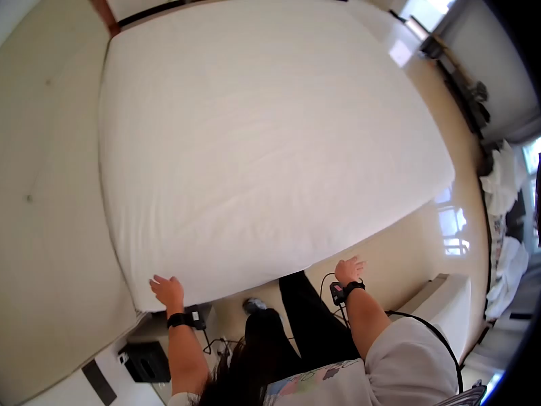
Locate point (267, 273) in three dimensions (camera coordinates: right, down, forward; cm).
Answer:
(-0.7, 25.3, 71.5)

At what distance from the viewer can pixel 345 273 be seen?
614 millimetres

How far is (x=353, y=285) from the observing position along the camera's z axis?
50.9 centimetres

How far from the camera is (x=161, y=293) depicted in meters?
0.514

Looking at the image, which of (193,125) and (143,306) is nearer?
(143,306)

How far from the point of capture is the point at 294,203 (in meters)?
0.743

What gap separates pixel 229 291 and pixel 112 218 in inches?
20.94

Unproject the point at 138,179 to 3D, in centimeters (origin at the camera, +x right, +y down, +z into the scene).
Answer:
(-49.9, -9.2, 67.4)

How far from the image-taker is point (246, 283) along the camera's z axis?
2.260 feet

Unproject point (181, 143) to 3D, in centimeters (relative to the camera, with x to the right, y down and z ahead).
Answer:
(-35.3, -24.2, 76.0)

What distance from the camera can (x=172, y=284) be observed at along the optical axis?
53.5 cm

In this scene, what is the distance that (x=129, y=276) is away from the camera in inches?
23.72

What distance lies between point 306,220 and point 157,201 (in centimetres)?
54.5

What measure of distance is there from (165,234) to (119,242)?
203 mm

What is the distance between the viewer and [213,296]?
0.661 meters

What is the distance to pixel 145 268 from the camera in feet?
2.071

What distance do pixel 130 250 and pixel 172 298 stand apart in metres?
0.288

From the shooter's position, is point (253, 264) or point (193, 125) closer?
point (253, 264)

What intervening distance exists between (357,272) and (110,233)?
92.4 cm

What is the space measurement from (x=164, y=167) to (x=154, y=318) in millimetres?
902
